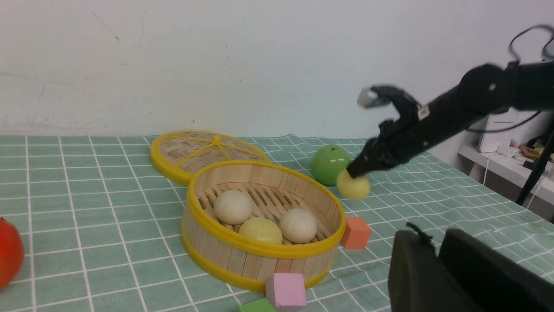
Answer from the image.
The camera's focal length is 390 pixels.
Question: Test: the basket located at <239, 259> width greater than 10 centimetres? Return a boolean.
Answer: True

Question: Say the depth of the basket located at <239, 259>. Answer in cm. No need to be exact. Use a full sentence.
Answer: The basket located at <239, 259> has a depth from the camera of 45 centimetres.

